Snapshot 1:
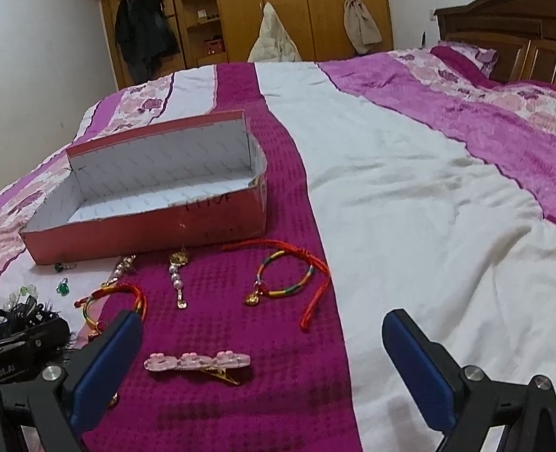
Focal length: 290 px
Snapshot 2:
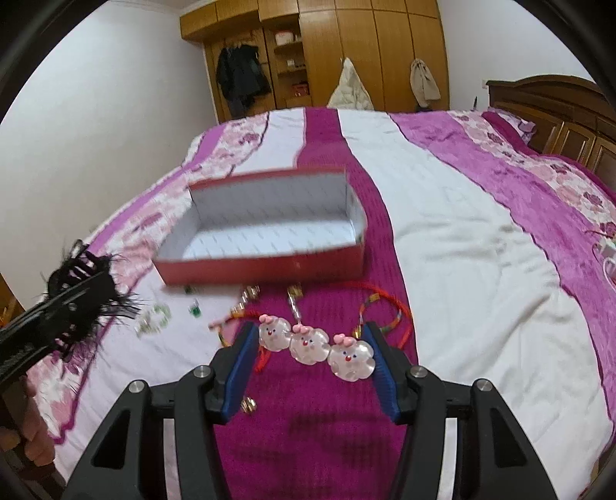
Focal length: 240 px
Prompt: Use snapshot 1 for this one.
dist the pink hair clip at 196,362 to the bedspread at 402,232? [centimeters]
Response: 18.9 centimeters.

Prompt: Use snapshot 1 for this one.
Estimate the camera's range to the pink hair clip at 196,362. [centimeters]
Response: 14.8 centimeters.

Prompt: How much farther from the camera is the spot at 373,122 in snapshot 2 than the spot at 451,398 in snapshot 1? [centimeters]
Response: 93.2 centimeters.

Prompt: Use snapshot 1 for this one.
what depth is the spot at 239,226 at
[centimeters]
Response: 25.3 centimeters.

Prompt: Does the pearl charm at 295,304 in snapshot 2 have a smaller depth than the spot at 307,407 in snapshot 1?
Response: No.

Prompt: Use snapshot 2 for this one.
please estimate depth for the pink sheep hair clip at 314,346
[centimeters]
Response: 9.9 centimeters.

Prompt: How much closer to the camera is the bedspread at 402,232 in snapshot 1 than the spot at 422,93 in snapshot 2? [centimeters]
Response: 156.1 centimeters.

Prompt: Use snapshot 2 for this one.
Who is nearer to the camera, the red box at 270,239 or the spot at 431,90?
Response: The red box at 270,239.

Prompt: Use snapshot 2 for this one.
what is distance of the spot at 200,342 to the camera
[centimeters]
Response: 21.7 centimeters.

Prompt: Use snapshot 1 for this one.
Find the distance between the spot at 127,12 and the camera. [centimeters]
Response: 218.6 centimeters.

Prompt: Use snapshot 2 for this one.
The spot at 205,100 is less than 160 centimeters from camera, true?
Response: No.

